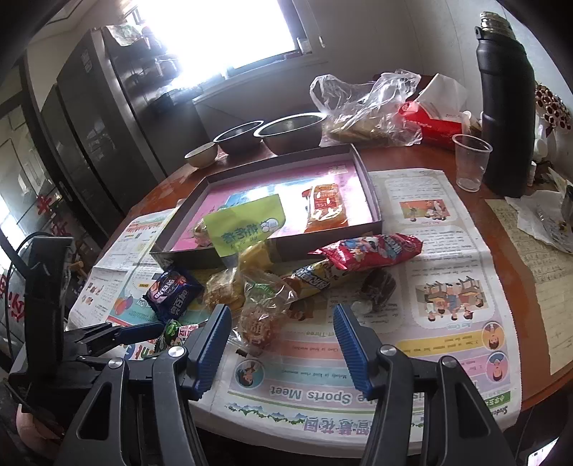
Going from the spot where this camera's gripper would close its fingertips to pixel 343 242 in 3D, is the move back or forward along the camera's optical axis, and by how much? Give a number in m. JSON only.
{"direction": "forward", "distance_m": 0.041}

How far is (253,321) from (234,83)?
4.902 ft

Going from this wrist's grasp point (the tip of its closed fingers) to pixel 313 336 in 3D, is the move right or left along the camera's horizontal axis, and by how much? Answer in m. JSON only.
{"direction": "right", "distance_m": 0.024}

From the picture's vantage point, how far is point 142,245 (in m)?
0.396

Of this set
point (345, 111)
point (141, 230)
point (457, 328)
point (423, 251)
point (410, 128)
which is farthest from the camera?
point (141, 230)

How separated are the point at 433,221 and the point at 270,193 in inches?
9.74

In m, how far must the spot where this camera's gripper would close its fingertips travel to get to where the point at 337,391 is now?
0.080

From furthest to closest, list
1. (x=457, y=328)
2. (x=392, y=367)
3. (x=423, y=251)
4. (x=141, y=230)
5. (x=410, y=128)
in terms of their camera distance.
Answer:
(x=141, y=230), (x=410, y=128), (x=423, y=251), (x=457, y=328), (x=392, y=367)

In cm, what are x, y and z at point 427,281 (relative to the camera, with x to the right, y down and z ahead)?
(13.5, 2.9, 17.6)

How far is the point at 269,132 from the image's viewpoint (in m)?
0.498

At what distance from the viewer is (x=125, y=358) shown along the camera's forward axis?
7.98 inches

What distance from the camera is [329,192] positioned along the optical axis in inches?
10.14

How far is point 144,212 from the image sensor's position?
0.539 metres

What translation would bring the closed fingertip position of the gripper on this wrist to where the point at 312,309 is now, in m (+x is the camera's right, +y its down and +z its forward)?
(0.025, 0.017, 0.066)

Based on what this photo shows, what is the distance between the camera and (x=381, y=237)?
18.3 centimetres

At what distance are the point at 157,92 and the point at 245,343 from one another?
1.295 metres

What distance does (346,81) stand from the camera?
1.007 m

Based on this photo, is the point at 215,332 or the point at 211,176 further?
the point at 211,176

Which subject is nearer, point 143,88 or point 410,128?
point 410,128

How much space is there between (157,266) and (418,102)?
61.0 centimetres

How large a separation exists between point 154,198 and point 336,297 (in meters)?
0.656

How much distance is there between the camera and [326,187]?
26.8cm

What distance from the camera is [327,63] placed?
0.944 metres

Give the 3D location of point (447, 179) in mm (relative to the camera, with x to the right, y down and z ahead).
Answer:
(264, -116, 268)

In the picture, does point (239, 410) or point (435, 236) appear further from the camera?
point (435, 236)

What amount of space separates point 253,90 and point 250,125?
779mm

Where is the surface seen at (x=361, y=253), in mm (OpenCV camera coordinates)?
(59, 2, 160)
